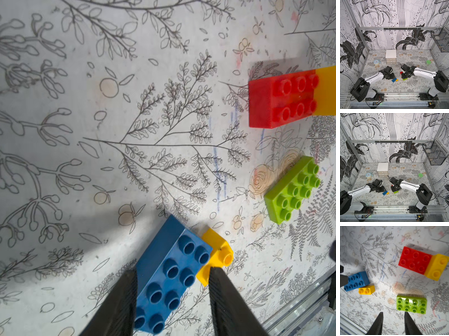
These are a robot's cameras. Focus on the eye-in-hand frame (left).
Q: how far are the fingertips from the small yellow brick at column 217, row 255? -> Estimated at 5.0 cm.
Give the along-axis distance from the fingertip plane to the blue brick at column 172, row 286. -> Estimated 1.3 cm.
